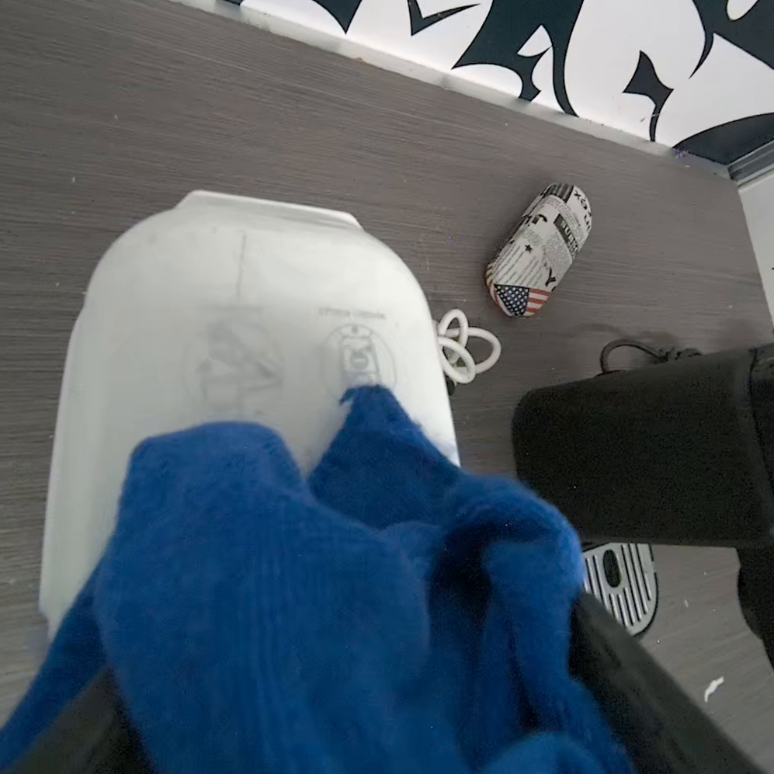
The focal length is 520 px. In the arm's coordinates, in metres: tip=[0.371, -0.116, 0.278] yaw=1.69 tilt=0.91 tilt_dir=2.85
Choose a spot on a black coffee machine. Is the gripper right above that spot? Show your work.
Black coffee machine: at (772, 449)
Where the gripper would land: (174, 562)
Gap right in the picture ≈ 0.282 m
Gap up in the picture ≈ 0.056 m
Picture right, in the arm's axes = (cos(yaw), sin(yaw)) = (cos(1.69), sin(1.69)) = (-0.119, 0.993)
Picture up, in the arm's axes = (-sin(yaw), cos(yaw)) = (-0.993, -0.119)
Move = gap right × picture right + gap up × picture up = 0.282 × (-0.119, 0.993) + 0.056 × (-0.993, -0.119) = (-0.089, 0.273) m
New position = tip + move = (0.371, -0.116) + (-0.089, 0.273) = (0.282, 0.157) m
Length of the move = √((-0.089)² + 0.273²) = 0.287 m
Lined up (within 0.02 m)? 0.287 ≥ 0.02, so no
